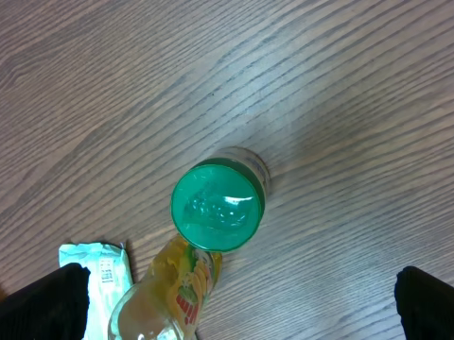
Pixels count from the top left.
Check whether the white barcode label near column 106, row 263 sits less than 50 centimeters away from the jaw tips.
yes
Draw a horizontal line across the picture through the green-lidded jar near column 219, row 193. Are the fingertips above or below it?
below
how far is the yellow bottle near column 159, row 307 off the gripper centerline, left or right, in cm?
left by 6.4 centimeters
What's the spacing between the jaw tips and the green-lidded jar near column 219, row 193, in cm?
approx. 11.9 centimeters
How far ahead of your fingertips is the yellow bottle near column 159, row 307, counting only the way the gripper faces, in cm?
approx. 8.2 centimeters
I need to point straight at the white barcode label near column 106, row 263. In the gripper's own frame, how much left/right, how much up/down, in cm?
left by 14.5 centimeters, down by 14.4 centimeters
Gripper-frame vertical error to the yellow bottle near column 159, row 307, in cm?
down by 10.6 centimeters
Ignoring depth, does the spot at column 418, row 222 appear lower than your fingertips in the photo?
no
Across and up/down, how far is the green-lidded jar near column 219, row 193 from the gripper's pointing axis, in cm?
left by 2.1 centimeters, down by 3.2 centimeters
